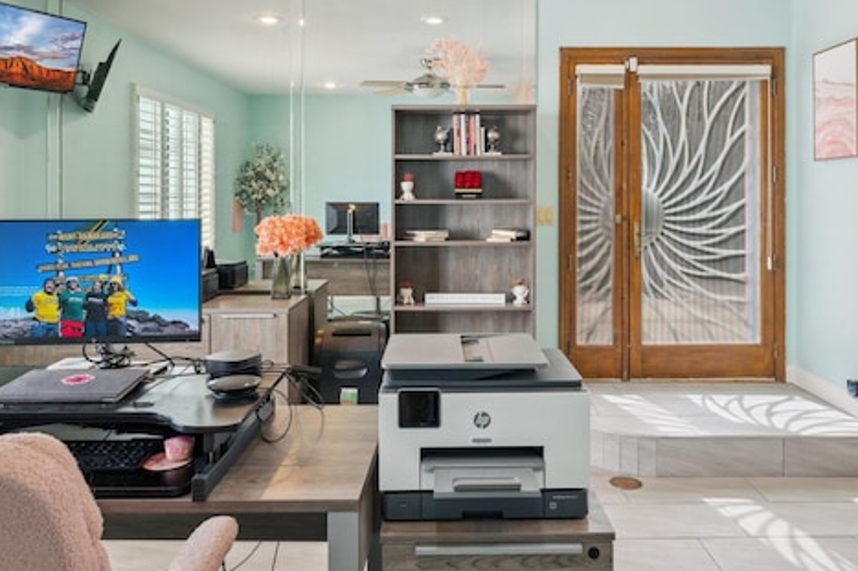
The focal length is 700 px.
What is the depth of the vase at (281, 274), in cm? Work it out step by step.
Edges: (281, 255), (281, 299)
Physical span ~ 24.7 cm
Span in the image = 299 - 255 = 44 px
Depth = focal length * physical span / span in the image = 700 * 24.7 / 44 = 393.0 cm
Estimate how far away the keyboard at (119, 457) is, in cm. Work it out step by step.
Edges: (70, 452), (161, 450)
Physical span ~ 18.4 cm
Span in the image = sqrt((161 - 70)**2 + (452 - 450)**2) = 91 px
Depth = focal length * physical span / span in the image = 700 * 18.4 / 91 = 141.5 cm
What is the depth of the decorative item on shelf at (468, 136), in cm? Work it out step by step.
Edges: (468, 112), (468, 156)
Physical span ~ 25.6 cm
Span in the image = 156 - 112 = 44 px
Depth = focal length * physical span / span in the image = 700 * 25.6 / 44 = 407.3 cm
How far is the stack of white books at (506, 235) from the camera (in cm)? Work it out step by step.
Edges: (488, 236), (530, 236)
Physical span ~ 24.3 cm
Span in the image = 530 - 488 = 42 px
Depth = focal length * physical span / span in the image = 700 * 24.3 / 42 = 405.0 cm
